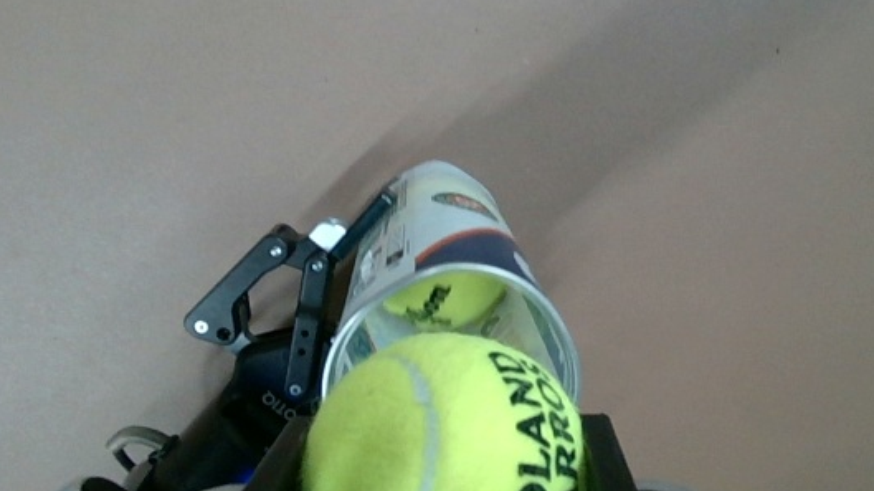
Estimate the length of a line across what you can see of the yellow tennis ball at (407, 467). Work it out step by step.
True size ~ 5.9 cm
Edges: (304, 467), (582, 467)
Size in the image = 582 - 304 = 278 px
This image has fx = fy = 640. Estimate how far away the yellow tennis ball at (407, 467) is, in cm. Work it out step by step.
Depth = focal length * true size / size in the image = 640 * 5.9 / 278 = 13.6 cm
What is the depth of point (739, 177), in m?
0.409
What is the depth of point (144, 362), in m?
0.385
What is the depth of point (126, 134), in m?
0.353
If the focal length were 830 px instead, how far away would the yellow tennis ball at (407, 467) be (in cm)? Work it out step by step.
Depth = focal length * true size / size in the image = 830 * 5.9 / 278 = 17.6 cm
